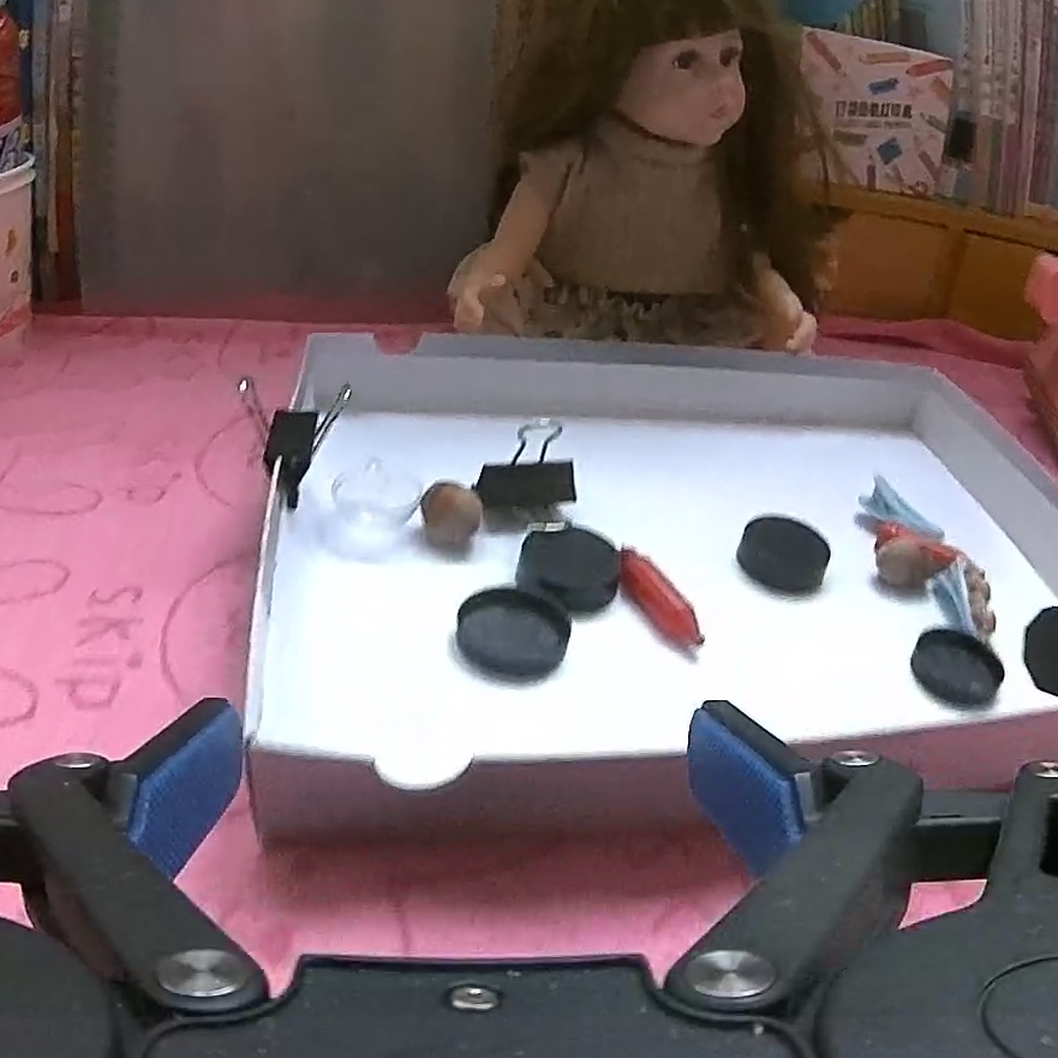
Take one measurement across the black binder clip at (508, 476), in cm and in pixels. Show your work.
Real size: about 3.4 cm
Edges: (475, 486), (565, 460)
Size in the image = sqrt((565 - 475)^2 + (486 - 460)^2) = 94 px
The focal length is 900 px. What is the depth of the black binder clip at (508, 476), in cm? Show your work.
Depth = focal length * real size / size in the image = 900 * 3.4 / 94 = 32.6 cm
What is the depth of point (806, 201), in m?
0.438
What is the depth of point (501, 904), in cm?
19.1
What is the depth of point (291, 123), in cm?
45.5
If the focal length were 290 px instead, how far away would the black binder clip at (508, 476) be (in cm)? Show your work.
Depth = focal length * real size / size in the image = 290 * 3.4 / 94 = 10.5 cm
